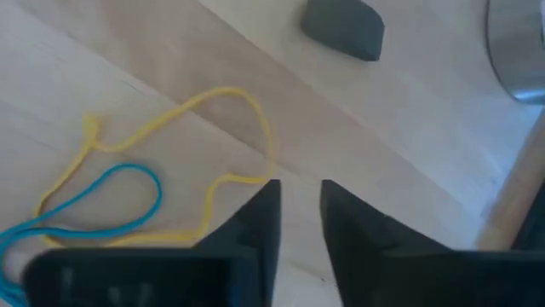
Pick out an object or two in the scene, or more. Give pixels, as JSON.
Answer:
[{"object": "blue band", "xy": [103, 200]}, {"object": "yellow band", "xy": [230, 136]}]

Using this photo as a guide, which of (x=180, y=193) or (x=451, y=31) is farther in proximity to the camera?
(x=451, y=31)

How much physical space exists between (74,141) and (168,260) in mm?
117

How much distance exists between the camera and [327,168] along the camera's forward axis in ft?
0.55

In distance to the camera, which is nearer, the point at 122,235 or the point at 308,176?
the point at 122,235

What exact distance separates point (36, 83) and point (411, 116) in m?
0.20

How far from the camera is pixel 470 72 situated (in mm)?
198

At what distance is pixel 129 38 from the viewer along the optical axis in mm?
126

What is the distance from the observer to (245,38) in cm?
14.3

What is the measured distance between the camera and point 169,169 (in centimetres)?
13.7

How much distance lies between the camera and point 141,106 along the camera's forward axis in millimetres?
130

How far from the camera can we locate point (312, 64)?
0.16 m

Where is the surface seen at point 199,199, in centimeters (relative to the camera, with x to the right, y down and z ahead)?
(-3.6, 2.5, 14.3)

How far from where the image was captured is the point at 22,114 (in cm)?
11.6

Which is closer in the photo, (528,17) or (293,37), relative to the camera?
(293,37)

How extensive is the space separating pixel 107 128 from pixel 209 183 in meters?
0.05

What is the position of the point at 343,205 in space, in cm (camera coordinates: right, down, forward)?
(2.2, 1.6, 8.3)

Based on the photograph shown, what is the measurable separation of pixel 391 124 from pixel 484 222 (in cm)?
12.5
